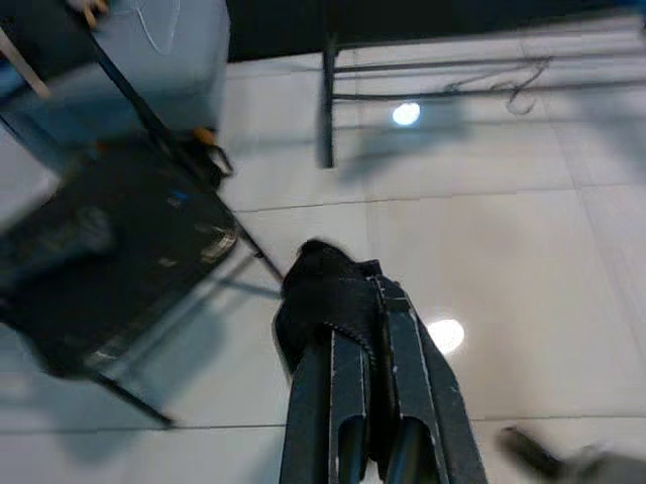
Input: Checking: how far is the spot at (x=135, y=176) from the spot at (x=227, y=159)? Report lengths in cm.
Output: Close to 34.4 centimetres.
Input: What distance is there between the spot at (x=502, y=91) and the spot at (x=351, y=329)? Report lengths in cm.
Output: It's about 120.6 centimetres.
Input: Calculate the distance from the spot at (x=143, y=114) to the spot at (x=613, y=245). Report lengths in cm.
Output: About 103.5 centimetres.
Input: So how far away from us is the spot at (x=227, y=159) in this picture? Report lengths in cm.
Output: About 108.1 centimetres.
